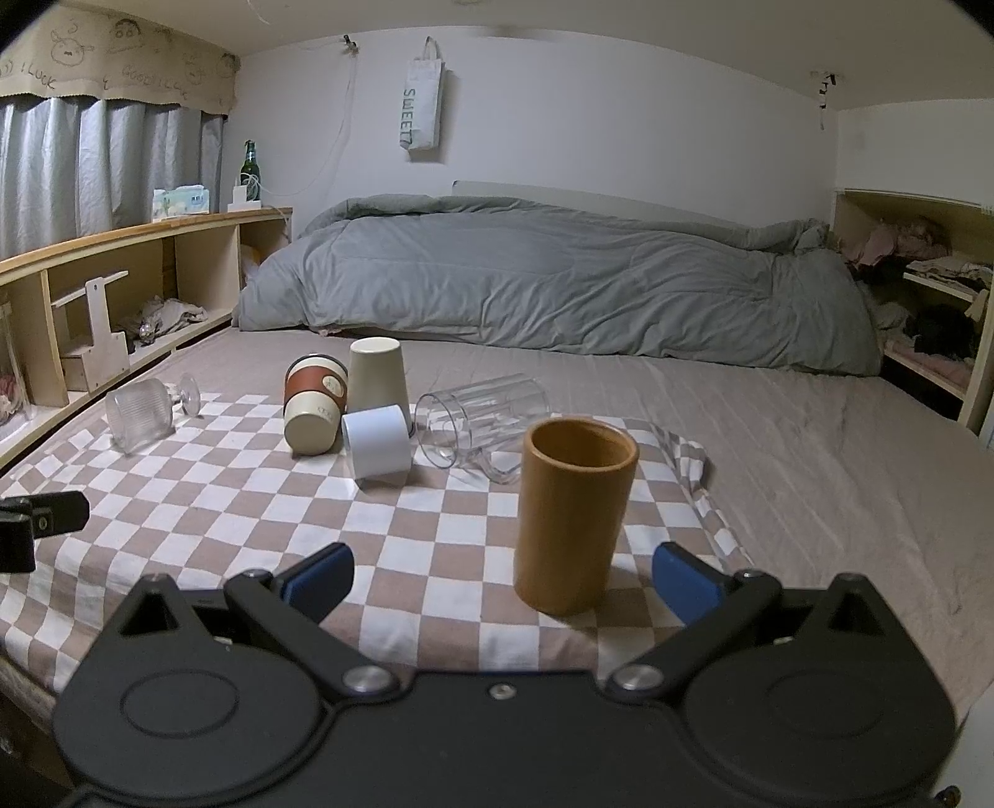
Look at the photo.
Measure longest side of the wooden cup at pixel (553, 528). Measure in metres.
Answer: 0.134 m
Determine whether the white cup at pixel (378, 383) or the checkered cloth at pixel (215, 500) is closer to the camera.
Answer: The checkered cloth
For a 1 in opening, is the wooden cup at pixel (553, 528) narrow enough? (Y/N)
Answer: N
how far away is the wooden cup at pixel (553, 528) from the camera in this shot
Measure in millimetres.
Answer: 268 mm
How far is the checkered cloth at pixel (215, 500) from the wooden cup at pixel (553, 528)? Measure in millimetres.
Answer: 317 mm
